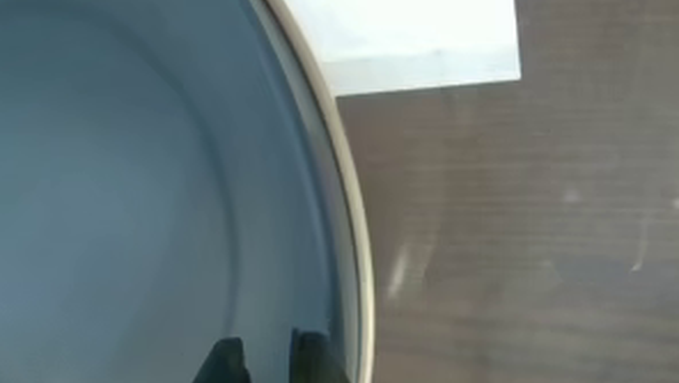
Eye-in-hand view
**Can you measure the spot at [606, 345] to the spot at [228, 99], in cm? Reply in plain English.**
A straight line from the spot at [606, 345] to the spot at [228, 99] would be 10.3 centimeters long.

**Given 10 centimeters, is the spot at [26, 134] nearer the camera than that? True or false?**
false

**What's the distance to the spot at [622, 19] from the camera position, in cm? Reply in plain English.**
The spot at [622, 19] lies at roughly 16.3 centimeters from the camera.

